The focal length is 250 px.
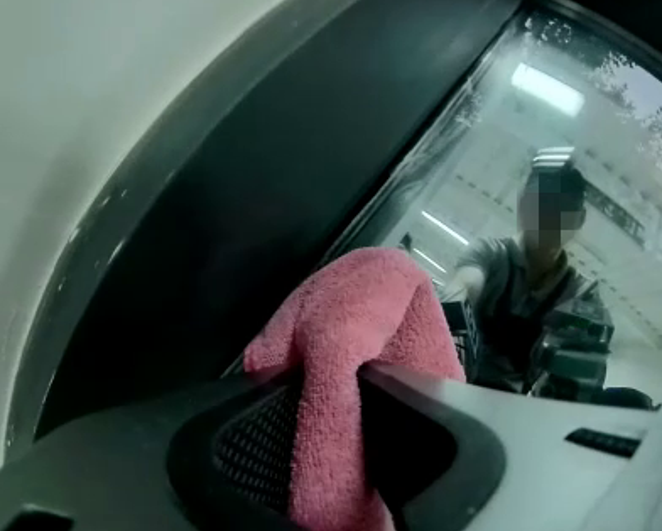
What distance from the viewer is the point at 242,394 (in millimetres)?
70

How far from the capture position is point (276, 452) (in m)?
0.078

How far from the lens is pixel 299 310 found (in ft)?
0.354

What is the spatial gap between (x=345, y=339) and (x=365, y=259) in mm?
36

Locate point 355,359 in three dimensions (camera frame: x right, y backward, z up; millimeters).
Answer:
(9, -93, -35)

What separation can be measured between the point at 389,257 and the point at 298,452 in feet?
0.285

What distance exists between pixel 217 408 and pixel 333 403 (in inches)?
1.59

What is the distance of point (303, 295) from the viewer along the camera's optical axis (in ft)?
0.364

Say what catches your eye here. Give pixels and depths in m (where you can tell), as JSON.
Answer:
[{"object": "glass", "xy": [596, 166]}, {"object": "cloth", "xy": [350, 361], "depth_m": 0.092}]

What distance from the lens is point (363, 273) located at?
0.109 m

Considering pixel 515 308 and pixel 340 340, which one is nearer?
pixel 340 340

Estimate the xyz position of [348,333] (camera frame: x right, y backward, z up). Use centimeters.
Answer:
(0.7, -9.7, -2.7)

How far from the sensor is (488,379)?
0.583 m

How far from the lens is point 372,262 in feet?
0.365

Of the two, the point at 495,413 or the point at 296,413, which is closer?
the point at 495,413

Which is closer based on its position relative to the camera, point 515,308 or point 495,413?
point 495,413

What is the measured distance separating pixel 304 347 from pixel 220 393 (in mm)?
37

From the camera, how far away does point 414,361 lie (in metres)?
0.112
